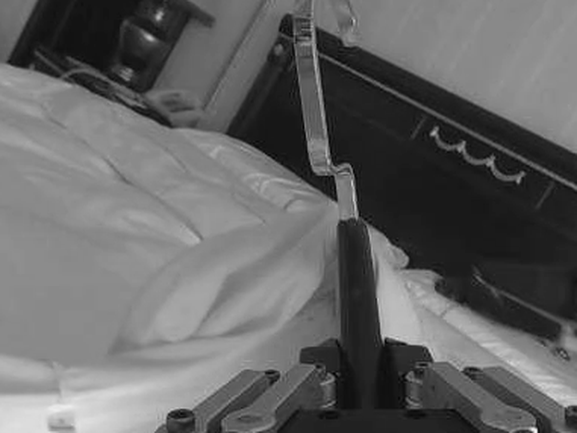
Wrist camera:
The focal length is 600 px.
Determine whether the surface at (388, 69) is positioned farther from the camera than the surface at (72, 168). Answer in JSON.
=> {"result": true}
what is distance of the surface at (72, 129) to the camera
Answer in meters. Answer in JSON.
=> {"result_m": 1.33}
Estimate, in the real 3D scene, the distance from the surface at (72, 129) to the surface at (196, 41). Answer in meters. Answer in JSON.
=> {"result_m": 1.53}
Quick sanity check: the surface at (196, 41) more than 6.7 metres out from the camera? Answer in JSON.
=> {"result": false}
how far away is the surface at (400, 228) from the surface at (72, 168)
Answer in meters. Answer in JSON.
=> {"result_m": 1.21}
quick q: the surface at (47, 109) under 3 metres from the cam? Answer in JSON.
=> {"result": true}
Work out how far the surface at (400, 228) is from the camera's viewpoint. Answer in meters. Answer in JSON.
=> {"result_m": 1.99}
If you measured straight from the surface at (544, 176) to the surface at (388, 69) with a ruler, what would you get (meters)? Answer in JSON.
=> {"result_m": 0.68}
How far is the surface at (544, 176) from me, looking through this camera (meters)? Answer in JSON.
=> {"result_m": 1.76}
